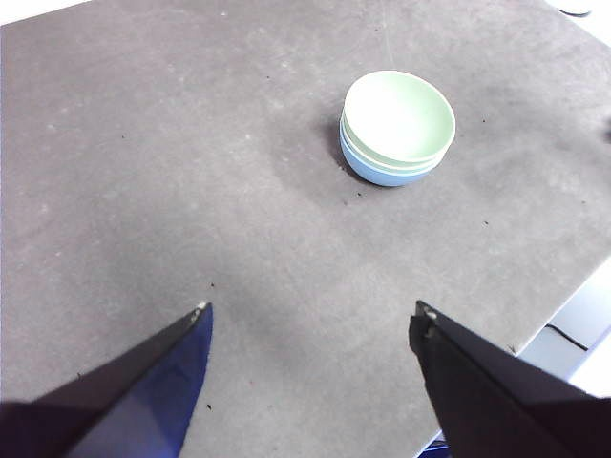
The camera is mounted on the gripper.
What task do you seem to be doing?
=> It looks like a bowl-stacking task, with the bowls already nested together.
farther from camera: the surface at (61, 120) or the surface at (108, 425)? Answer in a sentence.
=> The surface at (61, 120) lies farther out.
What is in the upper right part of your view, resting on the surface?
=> A stack of bowls
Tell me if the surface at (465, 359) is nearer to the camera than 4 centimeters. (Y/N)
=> N
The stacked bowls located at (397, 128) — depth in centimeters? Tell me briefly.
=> Approximately 60.0 centimeters.
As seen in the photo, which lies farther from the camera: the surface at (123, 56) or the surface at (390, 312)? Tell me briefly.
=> Farther: the surface at (123, 56)
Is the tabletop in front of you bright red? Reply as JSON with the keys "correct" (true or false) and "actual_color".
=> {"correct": false, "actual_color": "grey"}
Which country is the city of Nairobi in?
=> Kenya
